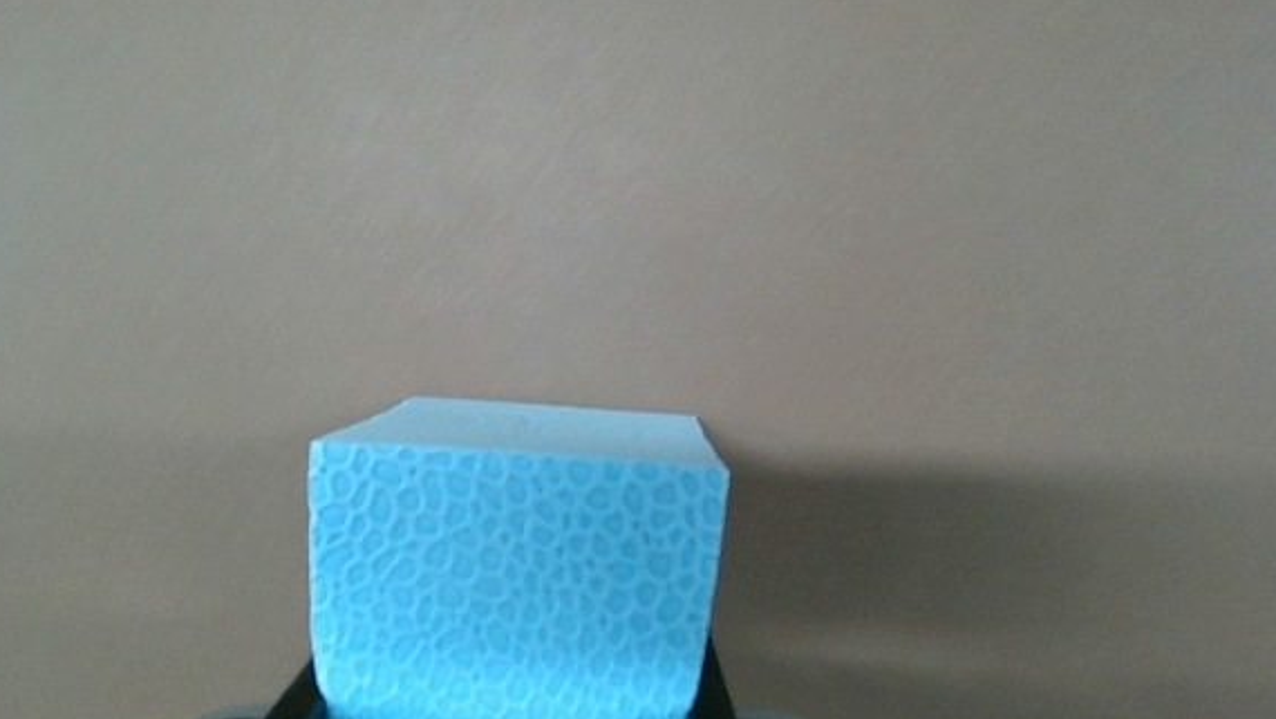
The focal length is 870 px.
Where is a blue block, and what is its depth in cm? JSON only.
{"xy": [515, 556], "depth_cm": 12.4}
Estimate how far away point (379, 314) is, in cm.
18.4
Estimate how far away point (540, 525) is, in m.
0.123
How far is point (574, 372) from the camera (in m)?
0.181
